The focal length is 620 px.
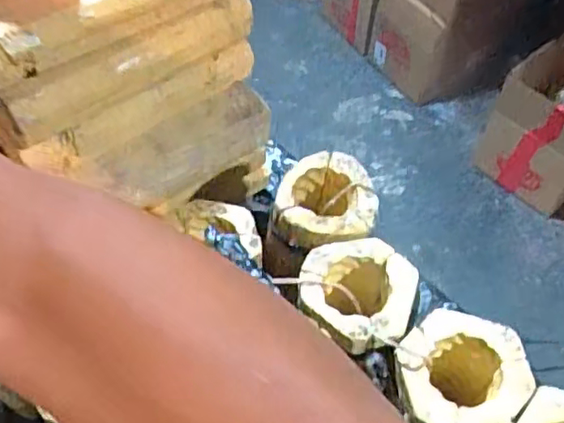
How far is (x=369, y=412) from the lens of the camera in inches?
9.96

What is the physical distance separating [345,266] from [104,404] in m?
0.30

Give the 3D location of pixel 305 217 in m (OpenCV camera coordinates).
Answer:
(0.019, 0.005, 0.505)

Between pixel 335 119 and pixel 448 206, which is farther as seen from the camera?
pixel 335 119

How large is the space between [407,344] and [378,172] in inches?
49.76

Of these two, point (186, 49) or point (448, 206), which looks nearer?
point (186, 49)

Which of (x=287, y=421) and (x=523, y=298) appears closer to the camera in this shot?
(x=287, y=421)

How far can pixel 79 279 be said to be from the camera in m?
0.21

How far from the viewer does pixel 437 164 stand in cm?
169.6

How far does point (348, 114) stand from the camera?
1814 mm

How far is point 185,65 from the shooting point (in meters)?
0.50

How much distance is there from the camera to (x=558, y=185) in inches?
61.27

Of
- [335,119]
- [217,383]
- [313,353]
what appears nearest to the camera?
[217,383]

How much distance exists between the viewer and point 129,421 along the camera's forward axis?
0.759 ft

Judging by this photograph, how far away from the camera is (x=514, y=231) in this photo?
1.58 meters

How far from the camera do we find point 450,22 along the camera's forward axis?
182.5 centimetres

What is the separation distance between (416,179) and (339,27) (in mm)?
620

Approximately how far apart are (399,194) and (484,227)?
0.758 feet

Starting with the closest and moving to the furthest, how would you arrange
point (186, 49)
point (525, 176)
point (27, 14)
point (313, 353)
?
point (313, 353)
point (27, 14)
point (186, 49)
point (525, 176)

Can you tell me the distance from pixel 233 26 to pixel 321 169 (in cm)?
14.0

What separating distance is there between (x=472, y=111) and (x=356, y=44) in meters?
0.43

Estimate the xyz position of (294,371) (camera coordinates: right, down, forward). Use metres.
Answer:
(0.005, 0.062, 0.238)

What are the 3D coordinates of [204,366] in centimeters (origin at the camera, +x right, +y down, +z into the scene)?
(-2.8, 5.6, 22.3)
